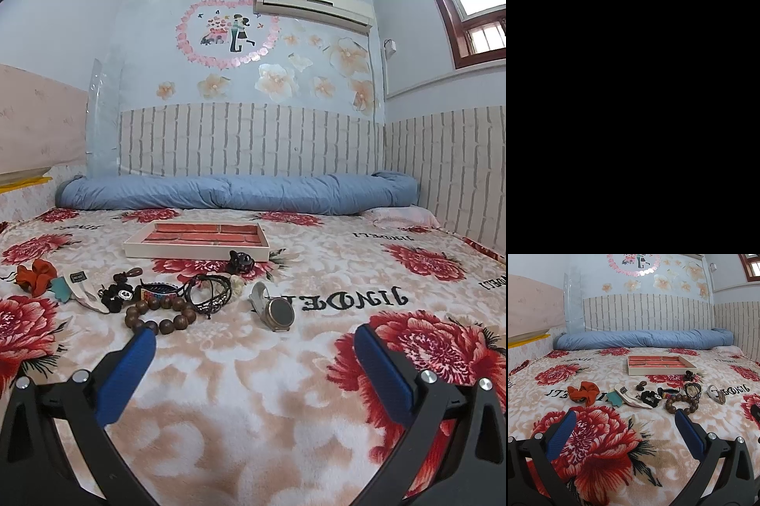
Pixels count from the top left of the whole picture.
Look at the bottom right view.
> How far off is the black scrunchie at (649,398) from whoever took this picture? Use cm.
37.1
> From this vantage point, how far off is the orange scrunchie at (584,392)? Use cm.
31.9
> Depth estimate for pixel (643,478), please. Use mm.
140
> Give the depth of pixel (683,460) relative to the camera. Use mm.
166
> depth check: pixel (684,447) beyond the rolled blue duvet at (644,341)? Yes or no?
No.
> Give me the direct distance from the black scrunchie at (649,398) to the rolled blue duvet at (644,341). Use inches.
31.5
